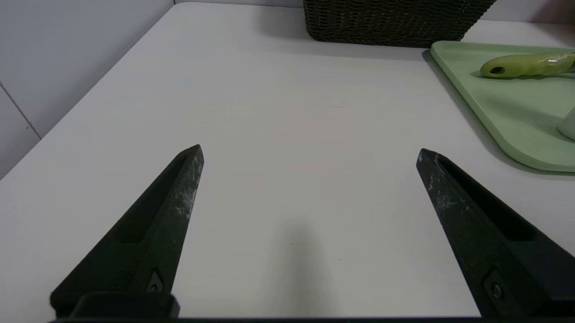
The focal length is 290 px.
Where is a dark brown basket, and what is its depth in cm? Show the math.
Location: (395, 20)
Edges: (305, 24), (474, 24)
Size in the image = 474 − 305 = 169 px
Actual size ≈ 24.1 cm
Depth = focal length × actual size ÷ size in the image = 290 × 24.1 ÷ 169 = 41.4 cm
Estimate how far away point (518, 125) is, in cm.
30.2
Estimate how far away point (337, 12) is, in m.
0.399
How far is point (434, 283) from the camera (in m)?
0.178
